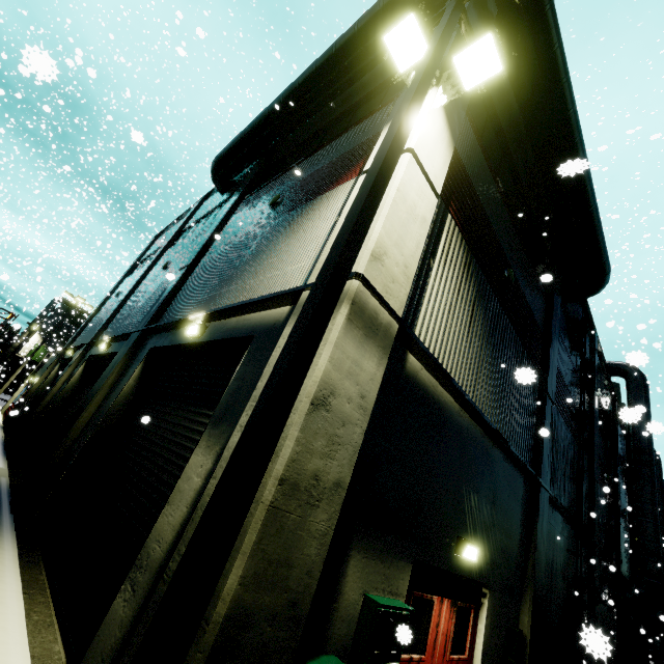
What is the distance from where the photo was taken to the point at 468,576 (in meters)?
5.67

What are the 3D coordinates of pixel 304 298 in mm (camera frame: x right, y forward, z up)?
(-359, 4336, 440)

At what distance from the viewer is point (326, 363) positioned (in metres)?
3.36

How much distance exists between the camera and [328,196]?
21.6ft

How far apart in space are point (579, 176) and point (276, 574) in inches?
496

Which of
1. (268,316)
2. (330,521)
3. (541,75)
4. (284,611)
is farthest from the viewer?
(541,75)

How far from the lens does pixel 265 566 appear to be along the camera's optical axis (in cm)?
271

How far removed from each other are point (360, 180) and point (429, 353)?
9.91 ft

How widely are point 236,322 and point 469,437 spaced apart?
4737 millimetres

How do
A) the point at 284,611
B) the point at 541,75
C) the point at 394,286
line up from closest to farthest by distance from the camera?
the point at 284,611
the point at 394,286
the point at 541,75

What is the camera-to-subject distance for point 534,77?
8.35m

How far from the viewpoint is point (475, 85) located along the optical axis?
233 inches

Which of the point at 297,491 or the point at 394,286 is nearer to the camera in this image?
the point at 297,491

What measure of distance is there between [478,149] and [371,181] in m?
5.97

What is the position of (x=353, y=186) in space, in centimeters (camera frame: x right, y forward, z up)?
(39, 607, 267)

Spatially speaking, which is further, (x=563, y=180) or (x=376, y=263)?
(x=563, y=180)

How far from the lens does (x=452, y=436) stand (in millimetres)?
5641

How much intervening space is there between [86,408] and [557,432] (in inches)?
546

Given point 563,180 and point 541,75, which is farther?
point 563,180

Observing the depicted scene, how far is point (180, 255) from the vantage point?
46.0 ft

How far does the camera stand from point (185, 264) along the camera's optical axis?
1102cm

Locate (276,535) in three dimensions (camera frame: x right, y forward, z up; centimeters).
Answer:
(-47, 280, -172)

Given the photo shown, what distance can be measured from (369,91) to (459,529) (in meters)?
10.8
